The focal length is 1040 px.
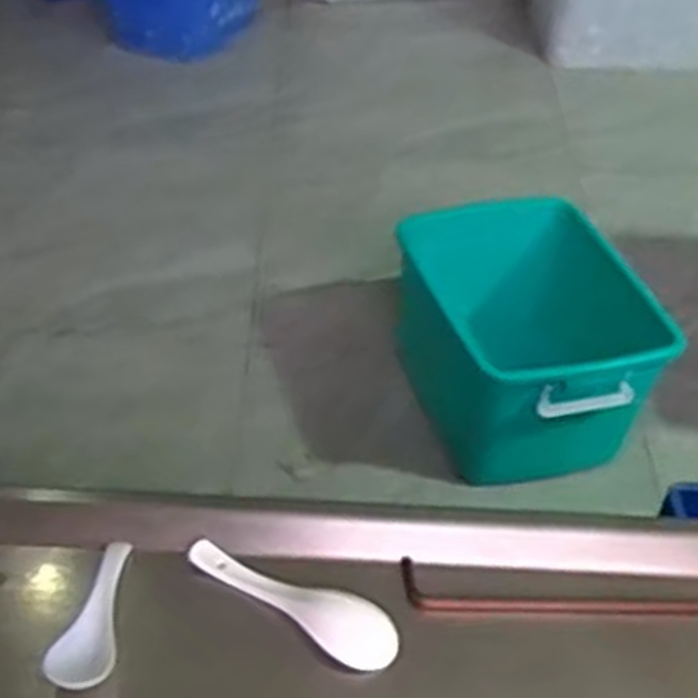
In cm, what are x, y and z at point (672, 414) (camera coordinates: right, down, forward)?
(63.2, 13.9, 210.4)

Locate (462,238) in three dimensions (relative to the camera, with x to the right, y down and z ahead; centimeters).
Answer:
(20.9, -19.7, 203.6)

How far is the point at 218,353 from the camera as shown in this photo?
2084 mm

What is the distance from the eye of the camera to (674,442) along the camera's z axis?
206.3 centimetres

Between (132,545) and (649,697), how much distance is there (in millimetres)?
320

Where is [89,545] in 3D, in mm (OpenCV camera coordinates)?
(-160, 121, 621)

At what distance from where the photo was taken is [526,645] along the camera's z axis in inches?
24.07

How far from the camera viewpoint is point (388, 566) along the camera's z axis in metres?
0.625

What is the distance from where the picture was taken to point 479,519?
64.4 centimetres

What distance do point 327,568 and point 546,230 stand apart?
5.001 ft

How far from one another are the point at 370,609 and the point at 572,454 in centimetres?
139.6

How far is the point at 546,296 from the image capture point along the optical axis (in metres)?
2.007

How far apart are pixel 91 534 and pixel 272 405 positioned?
1.431m

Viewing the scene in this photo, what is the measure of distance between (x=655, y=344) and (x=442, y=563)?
1297 millimetres

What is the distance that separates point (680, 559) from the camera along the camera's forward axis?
644 millimetres

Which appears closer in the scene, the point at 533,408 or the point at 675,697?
the point at 675,697

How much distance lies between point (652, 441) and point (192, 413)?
89.5 centimetres

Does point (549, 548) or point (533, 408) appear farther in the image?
point (533, 408)

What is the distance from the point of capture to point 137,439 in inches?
78.81

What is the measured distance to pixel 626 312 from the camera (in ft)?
6.192
